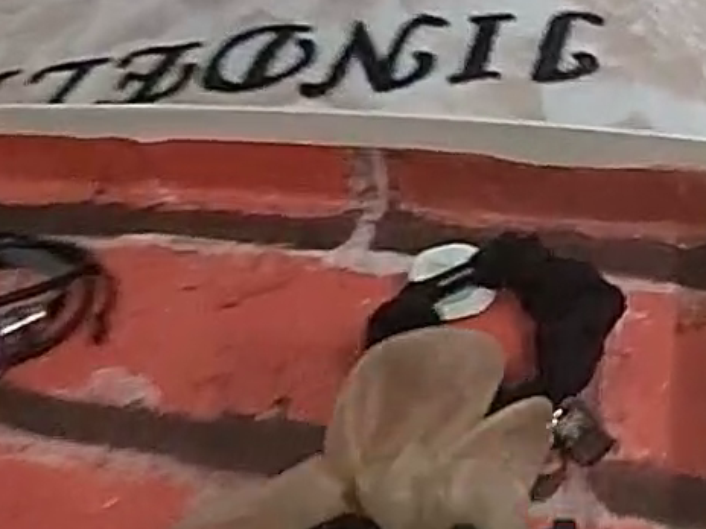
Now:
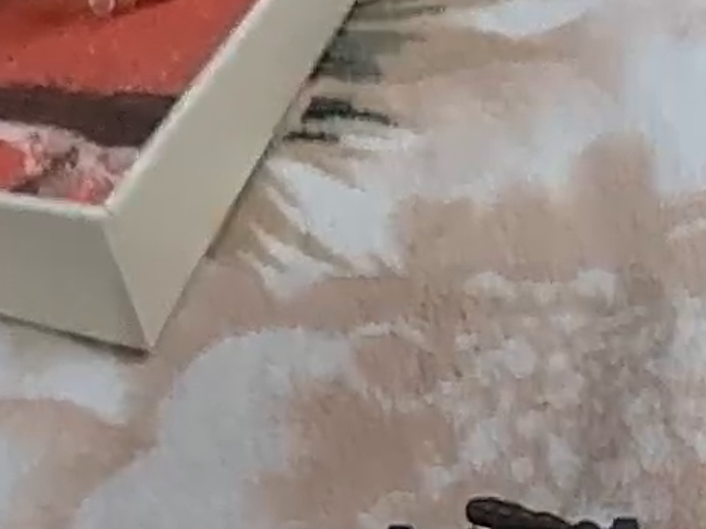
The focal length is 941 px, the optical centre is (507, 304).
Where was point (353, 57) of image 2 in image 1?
out of view
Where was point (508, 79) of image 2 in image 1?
out of view
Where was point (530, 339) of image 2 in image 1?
out of view
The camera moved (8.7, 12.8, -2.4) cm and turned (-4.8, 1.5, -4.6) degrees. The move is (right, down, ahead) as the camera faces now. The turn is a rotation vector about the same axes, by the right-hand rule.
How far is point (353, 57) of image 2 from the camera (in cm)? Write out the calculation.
In image 1: out of view, so can't triangulate
Estimated depth: about 21.7 cm
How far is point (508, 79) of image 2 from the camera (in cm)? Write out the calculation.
In image 1: out of view, so can't triangulate
Estimated depth: about 20.9 cm
